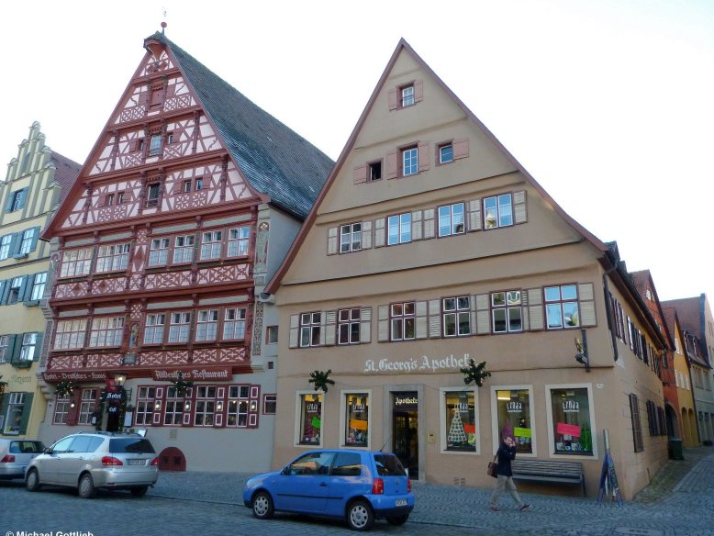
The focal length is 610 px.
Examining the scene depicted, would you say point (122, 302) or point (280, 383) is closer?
point (280, 383)

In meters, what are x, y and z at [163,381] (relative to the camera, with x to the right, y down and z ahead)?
(-7.96, 4.67, 25.03)

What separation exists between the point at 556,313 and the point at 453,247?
159 inches

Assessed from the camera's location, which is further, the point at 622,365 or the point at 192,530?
the point at 622,365

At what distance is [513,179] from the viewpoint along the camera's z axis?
62.9 feet

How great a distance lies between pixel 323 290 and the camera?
882 inches

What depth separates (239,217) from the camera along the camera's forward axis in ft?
82.7

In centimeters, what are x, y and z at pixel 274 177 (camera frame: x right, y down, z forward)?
(-374, -412, 2765)

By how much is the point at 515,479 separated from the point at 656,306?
2668 centimetres

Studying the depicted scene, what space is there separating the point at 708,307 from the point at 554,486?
47.4 meters

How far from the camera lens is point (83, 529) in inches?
406

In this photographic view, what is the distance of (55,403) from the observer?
27507 mm

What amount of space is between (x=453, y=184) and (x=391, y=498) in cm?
1179

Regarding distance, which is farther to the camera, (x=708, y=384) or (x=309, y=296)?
(x=708, y=384)

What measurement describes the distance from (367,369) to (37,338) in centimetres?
1828

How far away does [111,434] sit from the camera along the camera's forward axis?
51.3ft

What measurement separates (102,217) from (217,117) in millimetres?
7259

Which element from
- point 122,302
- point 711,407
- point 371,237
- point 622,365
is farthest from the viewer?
point 711,407

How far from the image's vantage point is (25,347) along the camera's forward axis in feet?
98.3

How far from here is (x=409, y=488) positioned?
39.3 feet

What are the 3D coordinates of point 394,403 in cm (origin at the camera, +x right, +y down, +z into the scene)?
(124, 450, 2014)

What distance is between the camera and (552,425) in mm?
16937

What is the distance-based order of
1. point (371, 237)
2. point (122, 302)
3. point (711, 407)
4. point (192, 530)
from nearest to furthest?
point (192, 530)
point (371, 237)
point (122, 302)
point (711, 407)
